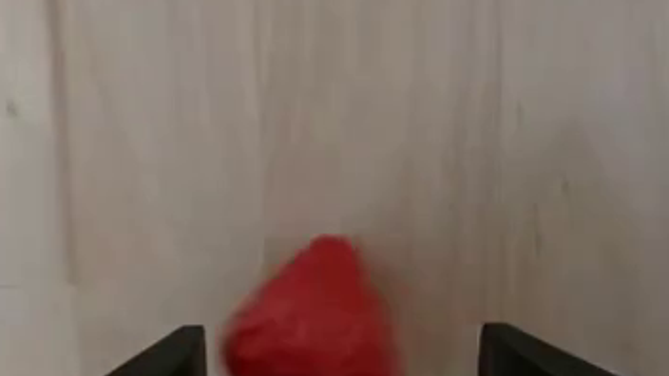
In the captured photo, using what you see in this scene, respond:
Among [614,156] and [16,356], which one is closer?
[614,156]

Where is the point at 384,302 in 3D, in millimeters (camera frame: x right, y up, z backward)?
(10, -22, -119)

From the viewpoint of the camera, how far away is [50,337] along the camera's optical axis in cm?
13.5

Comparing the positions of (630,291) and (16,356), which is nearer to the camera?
(630,291)

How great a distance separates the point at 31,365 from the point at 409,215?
95 mm

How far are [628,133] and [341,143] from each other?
0.050m

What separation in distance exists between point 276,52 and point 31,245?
7.2cm

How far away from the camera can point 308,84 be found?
12.3 centimetres

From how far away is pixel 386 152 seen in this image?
4.71 inches

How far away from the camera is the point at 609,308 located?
111 millimetres

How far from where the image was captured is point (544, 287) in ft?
0.371

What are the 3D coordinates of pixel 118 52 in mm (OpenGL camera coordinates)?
(-47, 29, -132)

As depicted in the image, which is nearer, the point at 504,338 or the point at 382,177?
the point at 504,338

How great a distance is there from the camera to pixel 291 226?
0.405ft

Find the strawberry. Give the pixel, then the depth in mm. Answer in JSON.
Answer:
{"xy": [310, 327], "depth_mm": 107}

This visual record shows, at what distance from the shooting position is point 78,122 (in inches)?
5.28

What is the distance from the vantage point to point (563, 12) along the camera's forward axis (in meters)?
0.113

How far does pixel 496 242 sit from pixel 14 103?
0.110 m
